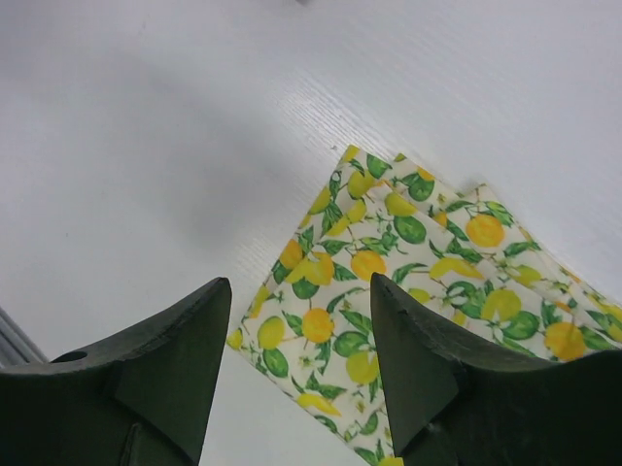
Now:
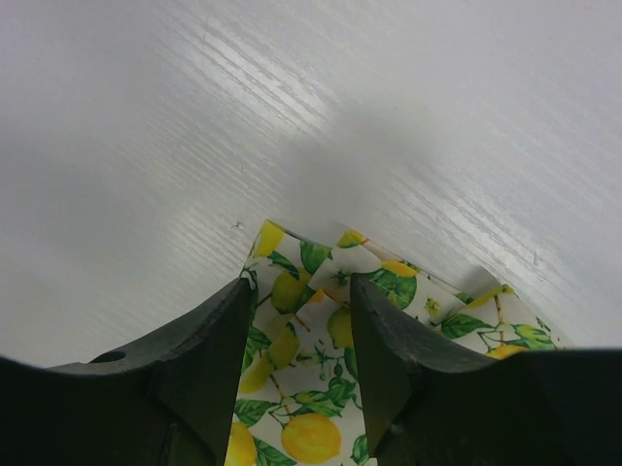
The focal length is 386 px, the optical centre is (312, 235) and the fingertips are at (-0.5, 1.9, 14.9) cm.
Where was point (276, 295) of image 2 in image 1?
[350, 185]
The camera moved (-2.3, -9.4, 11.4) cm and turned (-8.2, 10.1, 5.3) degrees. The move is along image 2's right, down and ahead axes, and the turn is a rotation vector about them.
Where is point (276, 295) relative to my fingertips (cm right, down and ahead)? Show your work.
Match in image 1: (350, 185)
Lens distortion: small
Corrected for the turn = (350, 185) rotated by (8.2, -10.1, -5.3) degrees = (274, 127)
Shift in y = 127 − 295 = -168 px
Pixels from centre = 127 − 235 = -108 px
Depth = (focal length × move down − pixels from centre × move ahead) ÷ shift = (386 × (-9.4) − (-108) × 11.4) ÷ (-168) = (-3628.4 − (-1231.2)) ÷ (-168) = -2397.2 ÷ (-168) = 14.3 cm
Right of the camera = (x − centre x) × depth ÷ focal length = (276 − 312) × 14.3 ÷ 386 = -1.3 cm
Down from the camera = (y − centre y) × depth ÷ focal length = (295 − 235) × 14.3 ÷ 386 = 2.2 cm
Offset = (right, down, depth) − fingertips = (-1.3, 2.2, 14.3) − (-0.5, 1.9, 14.9) = (-0.8, 0.3, -0.6) cm
Between the fingers? yes
